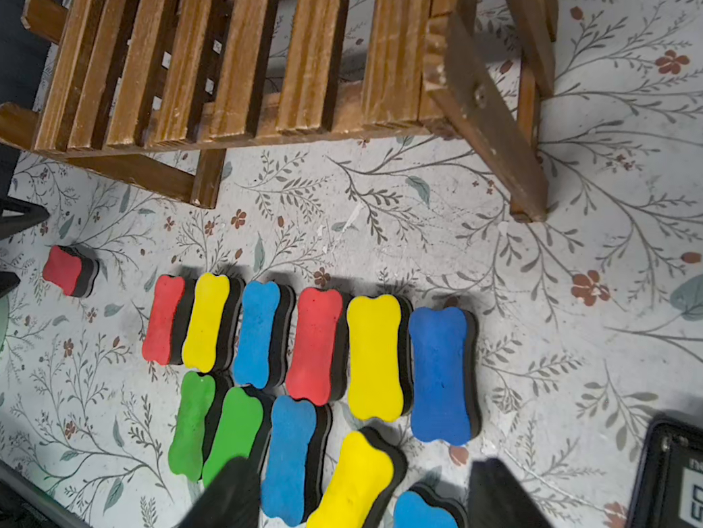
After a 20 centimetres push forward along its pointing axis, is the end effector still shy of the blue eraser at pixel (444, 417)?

No

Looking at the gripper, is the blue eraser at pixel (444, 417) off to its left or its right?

Confirmed: right.

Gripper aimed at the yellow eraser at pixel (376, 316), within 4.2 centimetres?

No

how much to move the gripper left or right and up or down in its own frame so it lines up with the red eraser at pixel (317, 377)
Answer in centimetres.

The sideways and vertical offset from the gripper's axis to the red eraser at pixel (317, 377) is 4 centimetres to the left and 14 centimetres down.

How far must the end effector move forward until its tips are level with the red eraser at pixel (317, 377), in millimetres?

Still 168 millimetres.

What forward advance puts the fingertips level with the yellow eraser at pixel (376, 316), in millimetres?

Around 176 millimetres to go.

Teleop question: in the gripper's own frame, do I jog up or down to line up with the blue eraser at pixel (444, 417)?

To aim directly at the blue eraser at pixel (444, 417), the end effector must shift, in its own frame, down.

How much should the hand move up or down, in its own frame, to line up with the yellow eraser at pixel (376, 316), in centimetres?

The TCP, moving up or down in the end effector's frame to center on the yellow eraser at pixel (376, 316), needs to go 9 centimetres down.

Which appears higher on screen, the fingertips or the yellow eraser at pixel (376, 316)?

In the picture, the yellow eraser at pixel (376, 316) appears higher than the fingertips.

